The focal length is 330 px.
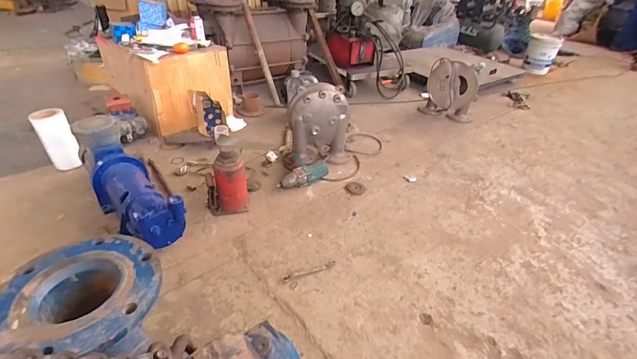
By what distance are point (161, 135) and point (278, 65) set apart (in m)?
0.974

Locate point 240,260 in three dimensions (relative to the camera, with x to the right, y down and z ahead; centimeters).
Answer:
(-26.6, 27.5, 112.0)

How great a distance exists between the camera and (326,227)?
4.202 ft

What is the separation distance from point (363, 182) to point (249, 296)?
0.744 m

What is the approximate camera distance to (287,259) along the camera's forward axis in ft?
3.720

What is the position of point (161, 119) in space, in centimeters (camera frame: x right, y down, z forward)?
(-81.9, -31.4, 171.1)

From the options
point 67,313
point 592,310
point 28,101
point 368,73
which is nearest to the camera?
point 67,313

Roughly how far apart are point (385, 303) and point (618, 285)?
2.764 ft

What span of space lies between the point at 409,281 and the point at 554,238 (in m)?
0.669

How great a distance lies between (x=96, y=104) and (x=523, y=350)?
245.9cm

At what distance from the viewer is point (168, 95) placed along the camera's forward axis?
169.4 cm

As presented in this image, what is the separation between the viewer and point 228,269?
109.0cm

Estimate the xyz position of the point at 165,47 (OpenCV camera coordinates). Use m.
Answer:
(-0.804, -0.692, 1.726)

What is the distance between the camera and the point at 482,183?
1.551 metres

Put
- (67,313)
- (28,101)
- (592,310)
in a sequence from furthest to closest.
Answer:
(28,101) > (592,310) > (67,313)

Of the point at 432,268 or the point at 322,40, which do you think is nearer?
the point at 432,268

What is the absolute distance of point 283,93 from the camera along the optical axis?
2196 mm

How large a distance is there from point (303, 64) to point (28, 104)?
5.413 feet

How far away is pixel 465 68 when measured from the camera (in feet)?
6.581

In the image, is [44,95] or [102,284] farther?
[44,95]

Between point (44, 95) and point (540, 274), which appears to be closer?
point (540, 274)

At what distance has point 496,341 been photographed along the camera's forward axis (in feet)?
3.058

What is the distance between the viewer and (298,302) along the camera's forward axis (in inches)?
39.42
